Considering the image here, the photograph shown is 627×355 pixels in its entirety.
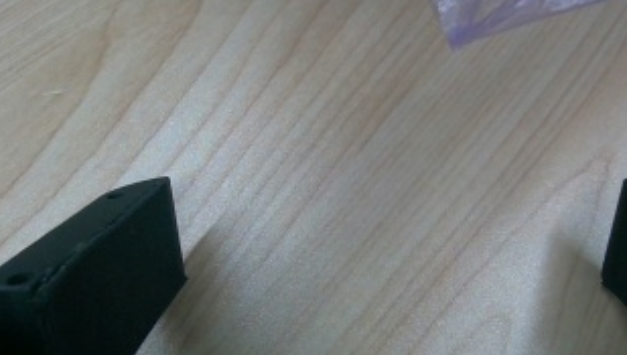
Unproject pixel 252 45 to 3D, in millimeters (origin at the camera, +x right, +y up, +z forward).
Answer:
(-16, 36, 124)

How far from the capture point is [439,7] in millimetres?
126

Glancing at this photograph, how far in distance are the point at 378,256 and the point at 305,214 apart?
19mm

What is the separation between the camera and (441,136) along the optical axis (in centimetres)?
10.7

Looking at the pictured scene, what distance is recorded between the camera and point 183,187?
0.107 m

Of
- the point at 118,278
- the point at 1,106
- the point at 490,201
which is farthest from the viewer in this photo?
the point at 1,106

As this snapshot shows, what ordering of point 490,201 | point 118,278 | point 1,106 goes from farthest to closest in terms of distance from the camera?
point 1,106, point 490,201, point 118,278

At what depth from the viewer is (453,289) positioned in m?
0.091

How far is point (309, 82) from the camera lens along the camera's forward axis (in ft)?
0.385

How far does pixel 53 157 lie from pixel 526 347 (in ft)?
0.384

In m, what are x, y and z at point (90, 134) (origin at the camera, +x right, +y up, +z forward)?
(-0.055, 0.011, 0.115)

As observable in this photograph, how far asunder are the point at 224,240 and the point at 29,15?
0.093 m

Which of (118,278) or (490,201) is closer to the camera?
(118,278)

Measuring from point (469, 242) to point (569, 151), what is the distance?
3.6 centimetres

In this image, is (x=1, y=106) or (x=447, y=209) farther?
(x=1, y=106)

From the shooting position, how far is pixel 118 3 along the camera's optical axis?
13.5 centimetres

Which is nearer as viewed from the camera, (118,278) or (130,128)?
(118,278)

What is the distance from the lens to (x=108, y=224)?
7.1cm

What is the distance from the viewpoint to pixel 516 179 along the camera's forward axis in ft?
0.329

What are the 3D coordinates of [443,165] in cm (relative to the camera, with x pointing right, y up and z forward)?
(3.1, 0.3, 10.4)

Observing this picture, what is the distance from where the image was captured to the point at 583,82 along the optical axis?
4.37 inches

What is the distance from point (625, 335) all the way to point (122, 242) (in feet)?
0.322

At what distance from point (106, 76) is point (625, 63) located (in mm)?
140
